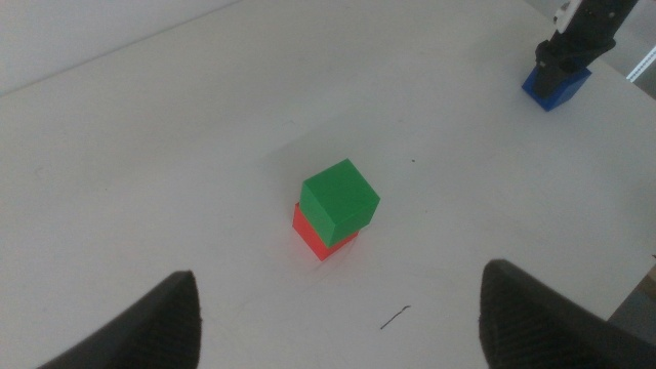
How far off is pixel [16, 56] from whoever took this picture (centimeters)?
It's about 53.7 cm away.
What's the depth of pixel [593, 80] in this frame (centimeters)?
Somewhere near 68.0 cm.
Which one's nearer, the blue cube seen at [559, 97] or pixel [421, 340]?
Pixel [421, 340] is the nearer one.
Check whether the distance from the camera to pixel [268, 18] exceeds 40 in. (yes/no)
No
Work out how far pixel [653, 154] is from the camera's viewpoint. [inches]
It's roughly 24.1 in from the lens.
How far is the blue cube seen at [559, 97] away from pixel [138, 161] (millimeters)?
approx 534 mm
